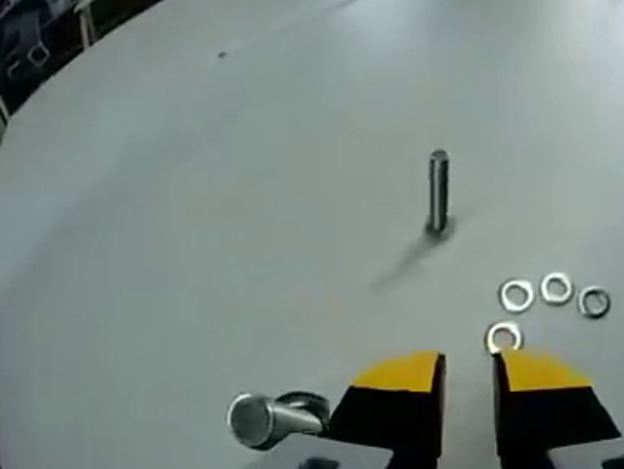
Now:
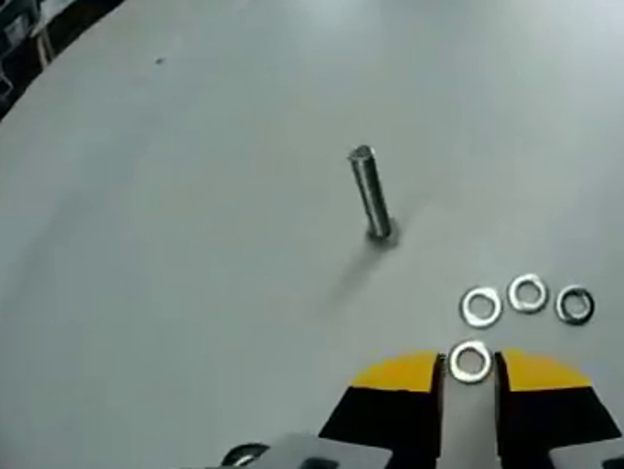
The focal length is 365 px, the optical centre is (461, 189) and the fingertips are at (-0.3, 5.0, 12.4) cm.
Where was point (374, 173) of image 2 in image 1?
[445, 174]
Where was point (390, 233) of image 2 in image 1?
[444, 228]
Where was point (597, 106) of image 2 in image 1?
out of view
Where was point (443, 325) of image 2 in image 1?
[483, 308]
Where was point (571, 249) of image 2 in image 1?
[595, 255]
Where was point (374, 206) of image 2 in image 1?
[439, 202]
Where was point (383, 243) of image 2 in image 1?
[437, 236]
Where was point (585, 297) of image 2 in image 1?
[603, 296]
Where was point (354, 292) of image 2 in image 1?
[408, 274]
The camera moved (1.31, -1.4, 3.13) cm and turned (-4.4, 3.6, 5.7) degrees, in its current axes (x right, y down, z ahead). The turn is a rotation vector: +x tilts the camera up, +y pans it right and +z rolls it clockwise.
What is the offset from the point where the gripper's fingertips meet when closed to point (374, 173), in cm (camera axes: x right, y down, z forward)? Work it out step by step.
Same point in image 1: (445, 174)
Lens distortion: small
With the camera's turn undone = (445, 174) rotated by (4.4, -3.6, -5.7) degrees = (419, 149)
Disparity in x = 419 - 374 = 45 px
Pixels from centre = 419 - 461 = -42 px
Depth = (focal length · move right - pixels from centre · move ahead) / disparity = (365 · 1.31 - (-42) · 3.13) / 45 = (478.15 - (-131.46)) / 45 = 609.61 / 45 = 13.5 cm
Right of the camera = (x - centre x) · depth / focal length = (374 - 461) · 13.5 / 365 = -3.2 cm
Down from the camera = (y - centre y) · depth / focal length = (173 - 189) · 13.5 / 365 = -0.6 cm
Offset = (right, down, depth) - fingertips = (-3.2, -0.6, 13.5) - (-0.3, 5.0, 12.4) = (-2.9, -5.6, 1.1) cm
Between the fingers? no
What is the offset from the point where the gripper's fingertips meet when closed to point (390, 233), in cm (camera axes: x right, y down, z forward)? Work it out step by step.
Same point in image 1: (444, 228)
Lens distortion: small
With the camera's turn undone = (444, 228) rotated by (4.4, -3.6, -5.7) degrees = (424, 203)
Disparity in x = 424 - 390 = 34 px
Pixels from centre = 424 - 461 = -37 px
Depth = (focal length · move right - pixels from centre · move ahead) / disparity = (365 · 1.31 - (-37) · 3.13) / 34 = (478.15 - (-115.81)) / 34 = 593.96 / 34 = 17.5 cm
Right of the camera = (x - centre x) · depth / focal length = (390 - 461) · 17.5 / 365 = -3.4 cm
Down from the camera = (y - centre y) · depth / focal length = (233 - 189) · 17.5 / 365 = 2.1 cm
Offset = (right, down, depth) - fingertips = (-3.4, 2.1, 17.5) - (-0.3, 5.0, 12.4) = (-3.1, -2.9, 5.1) cm
Between the fingers? no
